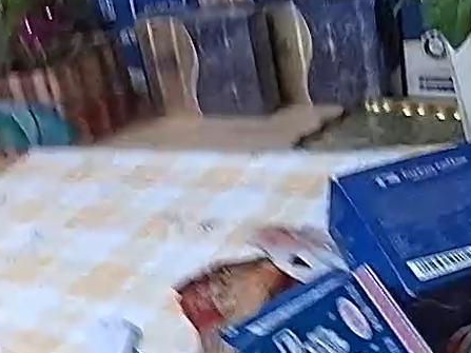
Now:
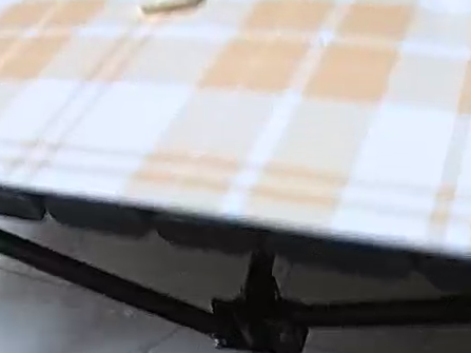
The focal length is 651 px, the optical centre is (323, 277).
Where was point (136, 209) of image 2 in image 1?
out of view
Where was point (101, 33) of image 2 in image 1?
out of view
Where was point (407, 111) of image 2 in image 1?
out of view
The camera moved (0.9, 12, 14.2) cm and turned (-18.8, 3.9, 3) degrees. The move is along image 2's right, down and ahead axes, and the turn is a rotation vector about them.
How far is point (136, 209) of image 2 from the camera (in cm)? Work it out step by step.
Same point in image 1: out of view, so can't triangulate
Depth ≈ 13.9 cm
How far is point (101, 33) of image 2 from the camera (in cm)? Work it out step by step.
Same point in image 1: out of view, so can't triangulate
Depth ≈ 18.9 cm
